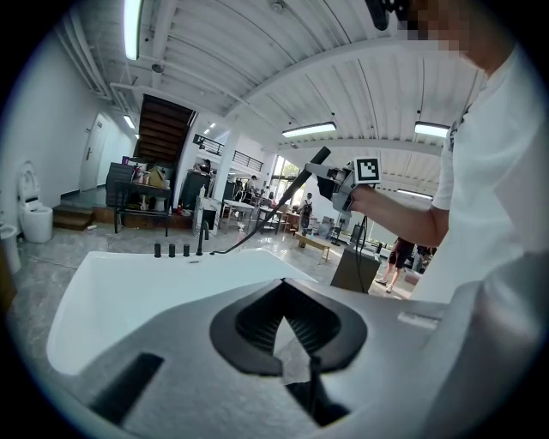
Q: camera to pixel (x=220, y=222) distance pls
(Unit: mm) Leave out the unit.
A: 3356
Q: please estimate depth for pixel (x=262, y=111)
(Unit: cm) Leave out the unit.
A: 230
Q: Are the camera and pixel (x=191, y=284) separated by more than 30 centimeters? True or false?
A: true
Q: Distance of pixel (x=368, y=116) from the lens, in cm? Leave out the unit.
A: 157
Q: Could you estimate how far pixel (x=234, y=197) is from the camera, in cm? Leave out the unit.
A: 367
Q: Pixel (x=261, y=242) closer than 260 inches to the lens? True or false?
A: true
